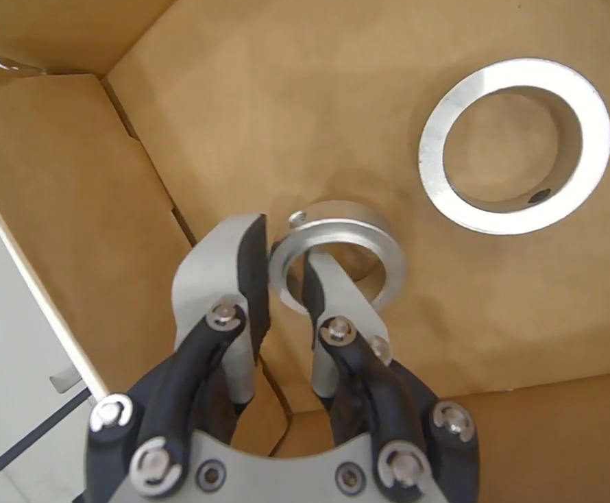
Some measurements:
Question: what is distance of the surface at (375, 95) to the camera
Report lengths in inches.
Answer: Approximately 4.6 in

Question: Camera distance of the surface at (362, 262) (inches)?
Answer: Approximately 5.3 in

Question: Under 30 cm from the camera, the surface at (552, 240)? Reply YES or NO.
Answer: YES

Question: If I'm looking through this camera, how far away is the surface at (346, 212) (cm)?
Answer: Approximately 11.8 cm

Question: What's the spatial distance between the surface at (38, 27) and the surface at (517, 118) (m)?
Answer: Approximately 0.177 m

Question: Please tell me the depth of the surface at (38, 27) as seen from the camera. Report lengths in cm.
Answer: Approximately 11.3 cm

